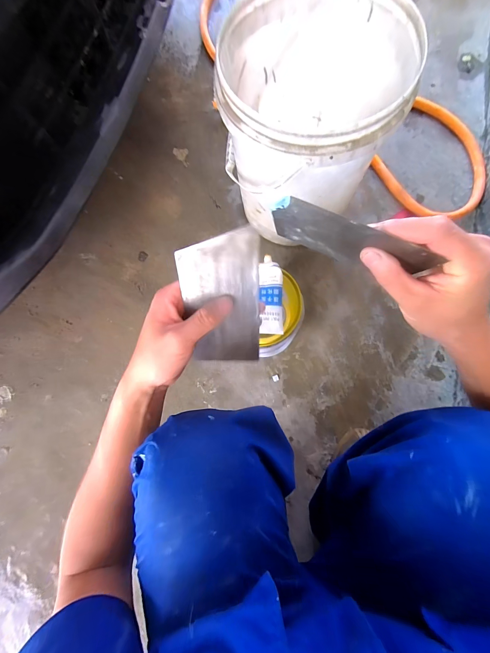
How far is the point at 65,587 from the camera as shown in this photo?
280mm

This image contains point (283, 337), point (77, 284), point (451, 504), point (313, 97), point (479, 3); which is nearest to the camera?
point (451, 504)

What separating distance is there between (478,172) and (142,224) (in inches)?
34.04

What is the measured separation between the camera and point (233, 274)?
0.258m

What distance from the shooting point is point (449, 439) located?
21.9 cm

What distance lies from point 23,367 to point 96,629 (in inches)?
24.67

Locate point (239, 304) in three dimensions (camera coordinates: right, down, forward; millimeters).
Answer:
(-5, -22, 274)

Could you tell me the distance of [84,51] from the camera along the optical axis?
0.368 m

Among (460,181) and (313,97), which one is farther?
(460,181)

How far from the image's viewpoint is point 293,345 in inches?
25.69

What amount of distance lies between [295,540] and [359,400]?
310 mm

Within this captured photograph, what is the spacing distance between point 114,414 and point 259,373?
1.309ft

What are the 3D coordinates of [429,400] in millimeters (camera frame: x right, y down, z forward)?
(405, 162, 615)

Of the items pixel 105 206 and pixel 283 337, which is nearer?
pixel 283 337

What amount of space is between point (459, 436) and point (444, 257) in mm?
139

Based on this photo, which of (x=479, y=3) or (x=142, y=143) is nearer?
(x=142, y=143)

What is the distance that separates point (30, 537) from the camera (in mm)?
599

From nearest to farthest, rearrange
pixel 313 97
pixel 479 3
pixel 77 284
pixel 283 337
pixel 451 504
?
pixel 451 504 < pixel 283 337 < pixel 313 97 < pixel 77 284 < pixel 479 3

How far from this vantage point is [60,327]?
0.694 metres

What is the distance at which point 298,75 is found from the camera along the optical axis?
0.567 metres

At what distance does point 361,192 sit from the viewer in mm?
738

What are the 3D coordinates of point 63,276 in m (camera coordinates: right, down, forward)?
(-0.458, -0.127, 0.707)

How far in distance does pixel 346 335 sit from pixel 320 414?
189mm
